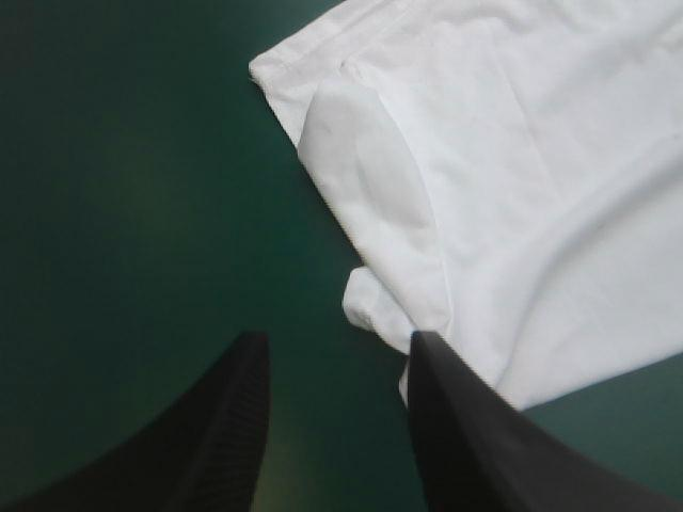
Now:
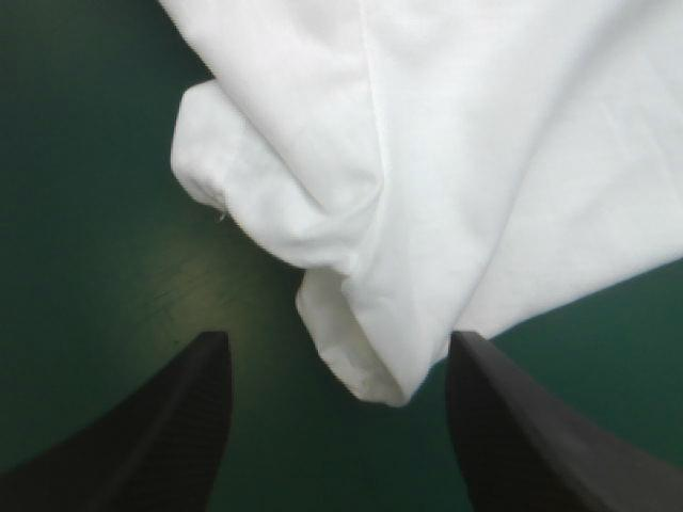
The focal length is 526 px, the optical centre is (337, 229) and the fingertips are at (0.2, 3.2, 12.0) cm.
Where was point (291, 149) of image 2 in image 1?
[405, 299]
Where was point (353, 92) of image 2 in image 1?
[435, 274]
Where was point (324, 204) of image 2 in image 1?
[421, 326]
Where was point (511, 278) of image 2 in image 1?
[520, 380]
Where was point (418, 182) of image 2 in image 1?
[467, 321]
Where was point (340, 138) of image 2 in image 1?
[429, 294]
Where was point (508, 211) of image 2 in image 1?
[515, 340]
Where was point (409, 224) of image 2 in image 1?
[463, 342]
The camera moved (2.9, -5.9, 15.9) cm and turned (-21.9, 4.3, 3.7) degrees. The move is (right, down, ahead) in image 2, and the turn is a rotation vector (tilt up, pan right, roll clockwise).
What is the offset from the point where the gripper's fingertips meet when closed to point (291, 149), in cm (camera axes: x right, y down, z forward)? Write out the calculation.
In image 1: (405, 299)
Lens distortion: small
Corrected for the turn = (405, 299) rotated by (21.9, -4.3, -3.7) degrees = (364, 92)
Shift in x = 364 - 291 = 73 px
Pixels from centre = 364 - 337 = 27 px
Depth = (focal length × move right - pixels from centre × move ahead) / shift = (526 × 2.9 - 27 × 15.9) / 73 = (1525.4 - 429.3) / 73 = 1096.1 / 73 = 15.0 cm
Right of the camera = (x - centre x) × depth / focal length = (291 - 337) × 15.0 / 526 = -1.3 cm
Down from the camera = (y - centre y) × depth / focal length = (149 - 229) × 15.0 / 526 = -2.3 cm
Offset = (right, down, depth) - fingertips = (-1.3, -2.3, 15.0) - (0.2, 3.2, 12.0) = (-1.5, -5.5, 3.0) cm
Is that point where the fingertips would close? no
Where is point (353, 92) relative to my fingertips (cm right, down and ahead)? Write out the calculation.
In image 1: (435, 274)
Lens distortion: small
Corrected for the turn = (435, 274) rotated by (21.9, -4.3, -3.7) degrees = (394, 63)
Shift in x = 394 - 353 = 41 px
Pixels from centre = 394 - 337 = 57 px
Depth = (focal length × move right - pixels from centre × move ahead) / shift = (526 × 2.9 - 57 × 15.9) / 41 = (1525.4 - 906.3) / 41 = 619.1 / 41 = 15.1 cm
Right of the camera = (x - centre x) × depth / focal length = (353 - 337) × 15.1 / 526 = 0.5 cm
Down from the camera = (y - centre y) × depth / focal length = (92 - 229) × 15.1 / 526 = -3.9 cm
Offset = (right, down, depth) - fingertips = (0.5, -3.9, 15.1) - (0.2, 3.2, 12.0) = (0.3, -7.1, 3.1) cm
Is that point where the fingertips would close? no
